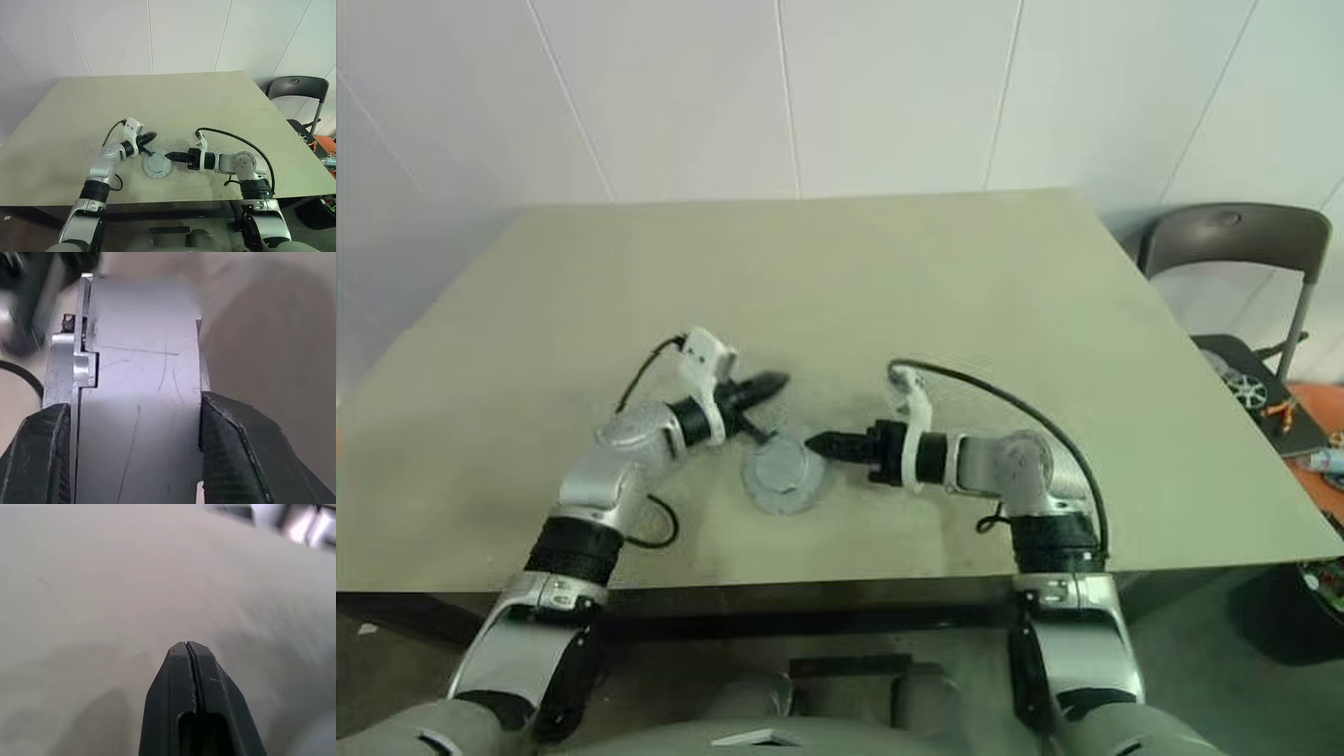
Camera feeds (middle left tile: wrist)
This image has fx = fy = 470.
Going straight from the housing at 138,442 to the spot at pixel 110,393 covers 0.011 m.
The actual distance between the spot at pixel 23,300 and the spot at pixel 142,464 is close to 0.073 m.
The spot at pixel 120,476 is at a depth of 0.095 m.
Seen from the camera, the spot at pixel 23,300 lies at a depth of 0.142 m.
The distance between the lens and the housing at 138,442 is 0.096 m.
The depth of the spot at pixel 155,463 is 0.096 m.
As the crow flies, the spot at pixel 100,403 to the spot at pixel 120,476 is 0.015 m.
The straight-line distance between the spot at pixel 155,463 and the spot at pixel 200,470 is 0.010 m.
